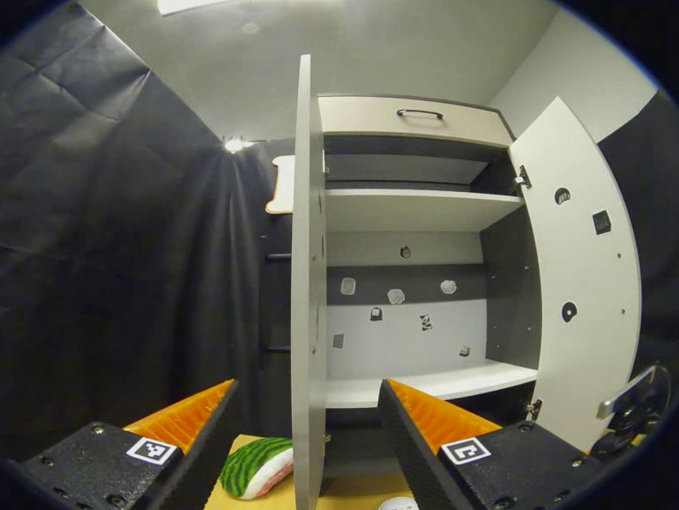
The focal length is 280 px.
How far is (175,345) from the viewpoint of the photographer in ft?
2.033

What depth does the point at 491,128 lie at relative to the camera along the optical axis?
1.860 feet

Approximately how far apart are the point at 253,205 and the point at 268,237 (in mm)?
171

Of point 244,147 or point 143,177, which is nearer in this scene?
point 143,177

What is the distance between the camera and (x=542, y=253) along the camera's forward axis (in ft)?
1.547

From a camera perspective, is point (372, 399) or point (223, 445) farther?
point (372, 399)

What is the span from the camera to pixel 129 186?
481 millimetres

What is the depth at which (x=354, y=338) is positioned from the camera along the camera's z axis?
2.353ft

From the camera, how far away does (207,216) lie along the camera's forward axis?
0.870 m

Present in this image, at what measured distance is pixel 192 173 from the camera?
2.504ft

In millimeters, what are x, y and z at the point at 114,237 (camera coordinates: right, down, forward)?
(-476, -47, 437)

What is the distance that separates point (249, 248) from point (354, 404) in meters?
0.736

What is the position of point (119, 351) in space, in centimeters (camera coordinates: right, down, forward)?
(-46.8, 23.4, 41.2)

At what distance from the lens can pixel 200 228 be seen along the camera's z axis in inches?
32.44

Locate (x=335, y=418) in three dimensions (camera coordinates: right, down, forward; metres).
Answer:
(0.001, 0.490, 0.606)

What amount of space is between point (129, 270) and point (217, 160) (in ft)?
2.118

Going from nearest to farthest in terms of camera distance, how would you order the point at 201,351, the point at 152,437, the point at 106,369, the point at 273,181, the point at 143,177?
1. the point at 152,437
2. the point at 106,369
3. the point at 143,177
4. the point at 201,351
5. the point at 273,181

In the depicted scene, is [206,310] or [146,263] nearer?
[146,263]

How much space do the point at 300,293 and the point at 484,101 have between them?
7.505 ft

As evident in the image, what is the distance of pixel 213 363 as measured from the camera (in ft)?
2.455

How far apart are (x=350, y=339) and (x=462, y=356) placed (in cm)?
34.1

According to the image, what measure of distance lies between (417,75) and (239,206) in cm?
157.9

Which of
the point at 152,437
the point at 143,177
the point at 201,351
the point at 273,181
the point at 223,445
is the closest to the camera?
the point at 152,437
